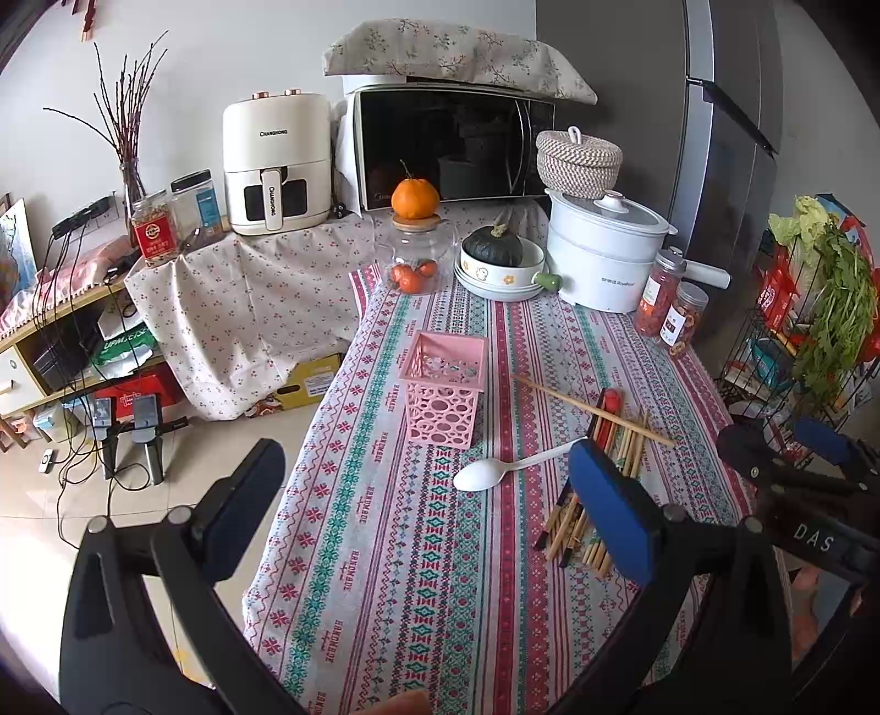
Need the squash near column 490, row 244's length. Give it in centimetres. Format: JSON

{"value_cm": 10.1}

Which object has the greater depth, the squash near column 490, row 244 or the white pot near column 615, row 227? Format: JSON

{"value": "squash"}

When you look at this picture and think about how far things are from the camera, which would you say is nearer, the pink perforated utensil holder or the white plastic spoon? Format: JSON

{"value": "white plastic spoon"}

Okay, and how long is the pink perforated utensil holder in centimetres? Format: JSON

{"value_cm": 11.8}

